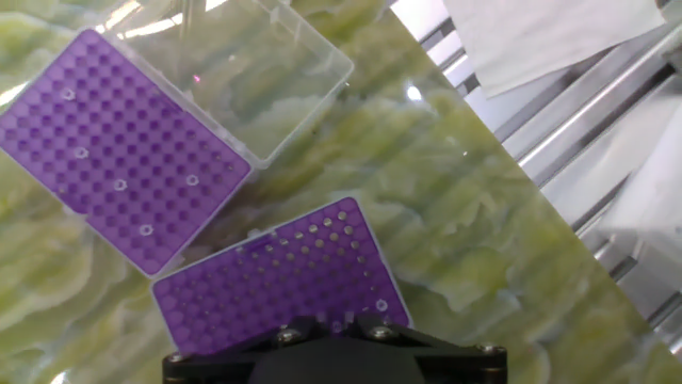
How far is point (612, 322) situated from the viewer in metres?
0.320

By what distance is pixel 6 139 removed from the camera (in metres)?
0.259

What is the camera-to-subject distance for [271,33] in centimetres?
31.7

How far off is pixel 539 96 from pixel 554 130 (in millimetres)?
25

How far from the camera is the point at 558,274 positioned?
320 millimetres

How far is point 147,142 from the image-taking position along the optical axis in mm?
264

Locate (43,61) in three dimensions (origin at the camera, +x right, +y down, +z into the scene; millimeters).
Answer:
(-191, -80, 307)

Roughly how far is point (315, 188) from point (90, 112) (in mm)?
136

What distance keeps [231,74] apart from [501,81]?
7.09 inches

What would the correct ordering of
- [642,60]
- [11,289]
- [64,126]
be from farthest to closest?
[642,60], [11,289], [64,126]

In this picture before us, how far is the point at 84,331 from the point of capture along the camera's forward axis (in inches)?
11.83

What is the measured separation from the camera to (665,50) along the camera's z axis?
1.096 ft

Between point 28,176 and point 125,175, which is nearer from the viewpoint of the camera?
point 125,175

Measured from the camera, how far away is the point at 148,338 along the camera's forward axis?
0.303 metres

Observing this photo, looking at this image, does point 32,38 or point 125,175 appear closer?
point 125,175

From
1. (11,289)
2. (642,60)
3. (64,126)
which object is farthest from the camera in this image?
(642,60)

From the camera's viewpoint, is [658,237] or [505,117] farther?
[505,117]

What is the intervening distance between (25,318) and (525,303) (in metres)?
0.318

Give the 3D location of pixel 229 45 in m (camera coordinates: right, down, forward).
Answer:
(-0.074, -0.093, 0.315)

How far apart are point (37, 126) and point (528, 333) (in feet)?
1.042

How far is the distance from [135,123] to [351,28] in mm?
149

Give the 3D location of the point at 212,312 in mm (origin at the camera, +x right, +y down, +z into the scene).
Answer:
(-71, 68, 262)

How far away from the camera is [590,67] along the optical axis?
331 mm
